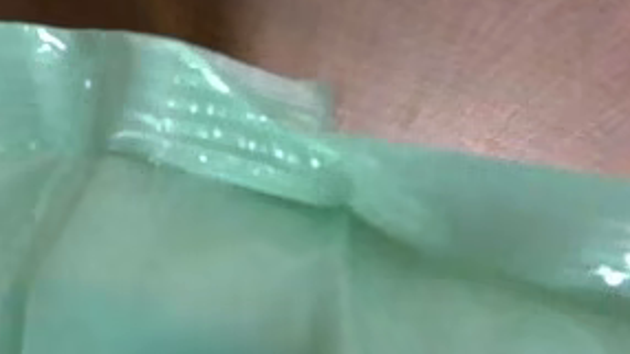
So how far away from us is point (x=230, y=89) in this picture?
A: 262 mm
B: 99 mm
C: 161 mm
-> B: 99 mm
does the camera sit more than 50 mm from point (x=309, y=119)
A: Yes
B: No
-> A: Yes
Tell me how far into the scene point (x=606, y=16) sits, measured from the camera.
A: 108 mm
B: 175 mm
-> A: 108 mm
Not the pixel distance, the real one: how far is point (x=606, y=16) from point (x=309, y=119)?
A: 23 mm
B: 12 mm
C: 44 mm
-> C: 44 mm
